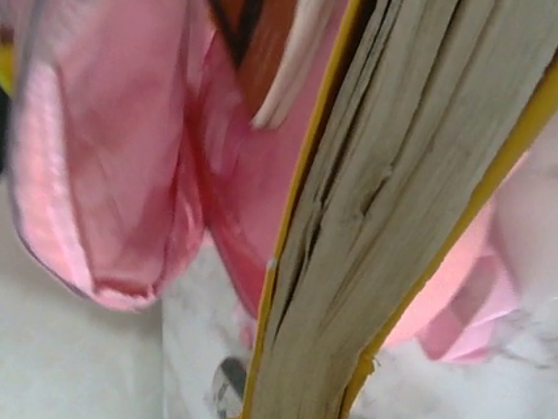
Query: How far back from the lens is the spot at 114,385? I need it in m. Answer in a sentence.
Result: From the viewpoint of this photo, the spot at 114,385 is 0.797m away.
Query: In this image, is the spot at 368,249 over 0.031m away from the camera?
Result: Yes.
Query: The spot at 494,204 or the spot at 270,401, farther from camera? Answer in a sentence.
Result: Of the pair the spot at 494,204 and the spot at 270,401, the one farther out is the spot at 494,204.
